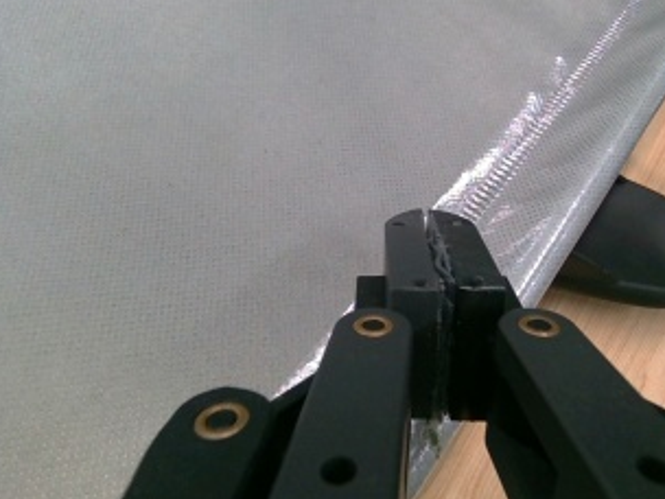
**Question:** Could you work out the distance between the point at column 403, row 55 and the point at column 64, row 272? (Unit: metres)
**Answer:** 0.120 m

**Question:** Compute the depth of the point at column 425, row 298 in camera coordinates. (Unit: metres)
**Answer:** 0.079 m

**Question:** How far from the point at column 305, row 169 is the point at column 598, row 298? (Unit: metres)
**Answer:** 0.263 m

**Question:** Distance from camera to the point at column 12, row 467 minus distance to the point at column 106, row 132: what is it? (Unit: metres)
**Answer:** -0.038 m

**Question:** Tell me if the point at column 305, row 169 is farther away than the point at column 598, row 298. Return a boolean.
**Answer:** False

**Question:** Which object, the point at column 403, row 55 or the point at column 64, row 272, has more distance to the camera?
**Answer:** The point at column 403, row 55

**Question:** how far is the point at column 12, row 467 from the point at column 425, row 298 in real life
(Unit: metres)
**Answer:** 0.091 m

